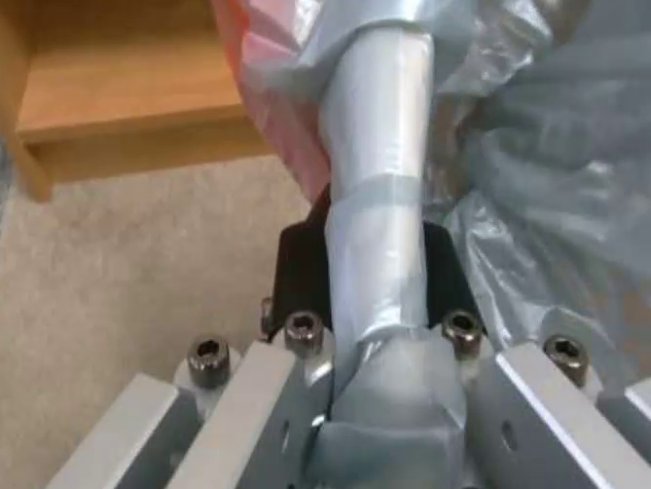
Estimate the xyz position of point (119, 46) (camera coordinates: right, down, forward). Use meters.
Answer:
(-0.194, -0.140, 0.434)

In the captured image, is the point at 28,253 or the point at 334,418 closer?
the point at 334,418

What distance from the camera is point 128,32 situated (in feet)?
1.45

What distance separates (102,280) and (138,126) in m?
0.10

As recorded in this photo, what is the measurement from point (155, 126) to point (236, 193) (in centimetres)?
8.7

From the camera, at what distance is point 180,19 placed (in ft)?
1.48

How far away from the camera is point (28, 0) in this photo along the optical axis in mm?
425

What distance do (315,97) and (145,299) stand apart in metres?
0.34

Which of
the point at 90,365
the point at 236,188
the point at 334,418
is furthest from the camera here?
the point at 236,188

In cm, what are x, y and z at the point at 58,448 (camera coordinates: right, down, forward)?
(-19.8, 11.3, 35.4)

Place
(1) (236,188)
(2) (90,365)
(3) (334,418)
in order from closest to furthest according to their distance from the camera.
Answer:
1. (3) (334,418)
2. (2) (90,365)
3. (1) (236,188)

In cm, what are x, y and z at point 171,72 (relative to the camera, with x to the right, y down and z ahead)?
(-14.0, -11.7, 42.2)

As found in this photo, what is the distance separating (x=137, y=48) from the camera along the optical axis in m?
0.43

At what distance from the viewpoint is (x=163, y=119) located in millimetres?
406

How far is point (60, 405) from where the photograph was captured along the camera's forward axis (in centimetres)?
36.7

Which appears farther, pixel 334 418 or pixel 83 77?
pixel 83 77

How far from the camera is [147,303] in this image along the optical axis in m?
0.40

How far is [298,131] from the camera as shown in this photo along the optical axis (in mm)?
123

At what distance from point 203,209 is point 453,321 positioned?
36.7 centimetres

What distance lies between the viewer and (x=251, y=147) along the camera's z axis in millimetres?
456

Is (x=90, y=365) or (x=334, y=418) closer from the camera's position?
(x=334, y=418)

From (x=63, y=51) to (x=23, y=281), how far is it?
16.1 cm

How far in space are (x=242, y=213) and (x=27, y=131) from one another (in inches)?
7.39
